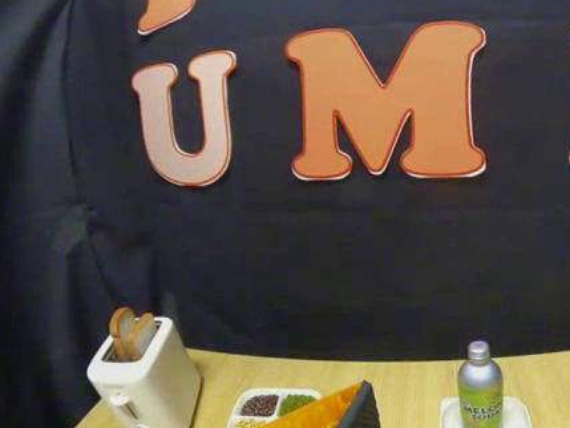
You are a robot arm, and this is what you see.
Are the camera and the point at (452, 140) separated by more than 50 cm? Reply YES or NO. YES
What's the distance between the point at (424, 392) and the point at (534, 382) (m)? 0.186 m
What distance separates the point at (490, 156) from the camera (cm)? 65.6 cm
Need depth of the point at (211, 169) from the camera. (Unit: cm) 89.5 cm
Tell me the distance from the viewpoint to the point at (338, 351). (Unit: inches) 36.0 in
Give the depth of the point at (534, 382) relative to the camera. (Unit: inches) 22.6 in
